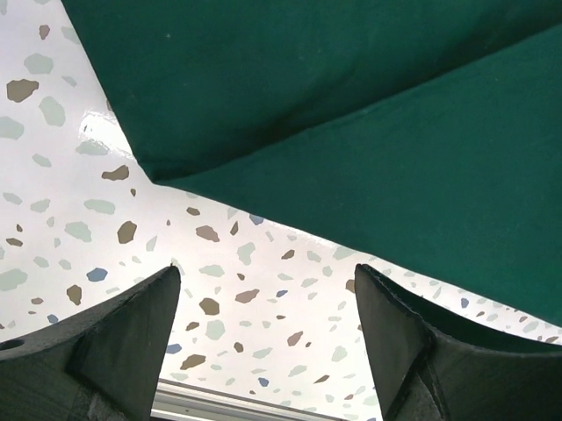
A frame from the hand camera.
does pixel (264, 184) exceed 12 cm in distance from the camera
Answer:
yes
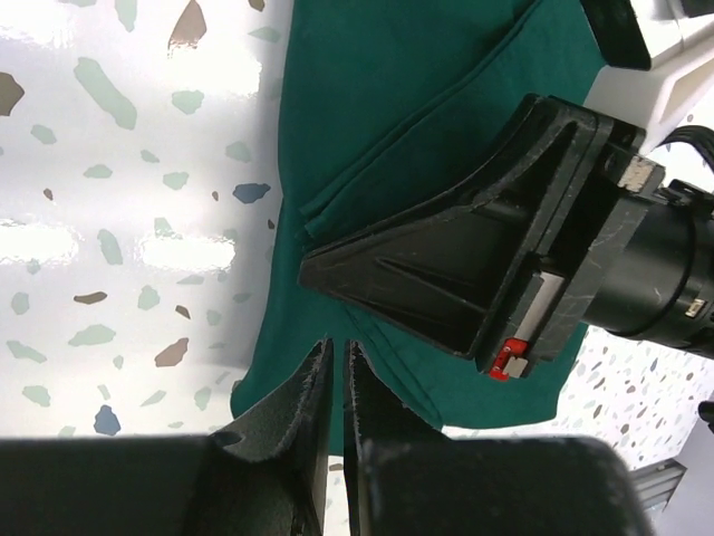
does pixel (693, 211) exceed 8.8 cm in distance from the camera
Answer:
yes
